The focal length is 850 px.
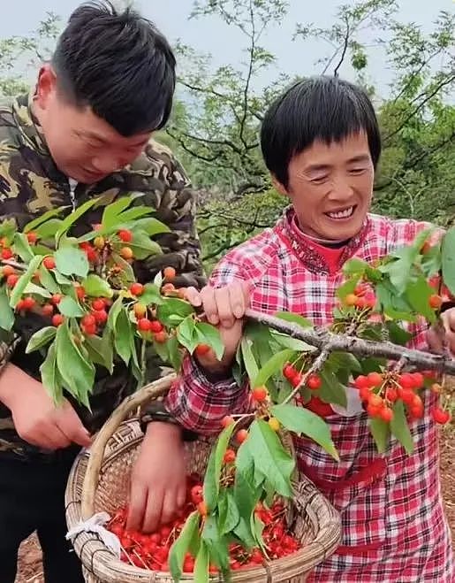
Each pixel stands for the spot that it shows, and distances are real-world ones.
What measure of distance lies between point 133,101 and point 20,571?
5.16 feet

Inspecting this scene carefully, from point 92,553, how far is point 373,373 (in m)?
0.45

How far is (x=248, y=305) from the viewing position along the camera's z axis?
1025mm

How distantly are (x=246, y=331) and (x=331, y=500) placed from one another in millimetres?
380

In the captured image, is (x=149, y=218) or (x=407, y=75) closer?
(x=149, y=218)

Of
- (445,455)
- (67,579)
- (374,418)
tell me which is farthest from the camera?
(445,455)

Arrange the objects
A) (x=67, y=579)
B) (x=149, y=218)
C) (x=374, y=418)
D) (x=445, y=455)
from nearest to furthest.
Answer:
(x=374, y=418), (x=149, y=218), (x=67, y=579), (x=445, y=455)

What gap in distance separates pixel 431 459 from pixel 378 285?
52cm

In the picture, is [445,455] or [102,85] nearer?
[102,85]

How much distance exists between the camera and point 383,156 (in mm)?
2961

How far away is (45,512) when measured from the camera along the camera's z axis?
1.47m

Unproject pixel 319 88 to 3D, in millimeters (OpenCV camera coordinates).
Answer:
(139, -308, 1287)

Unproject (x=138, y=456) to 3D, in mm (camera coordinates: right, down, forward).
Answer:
(-143, 263, 1358)

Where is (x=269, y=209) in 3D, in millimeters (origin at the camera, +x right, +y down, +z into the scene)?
(150, -290, 2996)

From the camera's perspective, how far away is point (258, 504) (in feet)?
3.26

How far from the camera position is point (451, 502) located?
2590 mm

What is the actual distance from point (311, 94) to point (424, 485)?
611 millimetres

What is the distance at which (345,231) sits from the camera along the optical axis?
1235mm

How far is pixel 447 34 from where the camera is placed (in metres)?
3.12

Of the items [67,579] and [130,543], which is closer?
[130,543]

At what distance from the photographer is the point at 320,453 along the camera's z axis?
125 cm

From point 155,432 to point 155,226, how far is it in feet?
1.11

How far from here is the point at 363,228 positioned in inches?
50.4
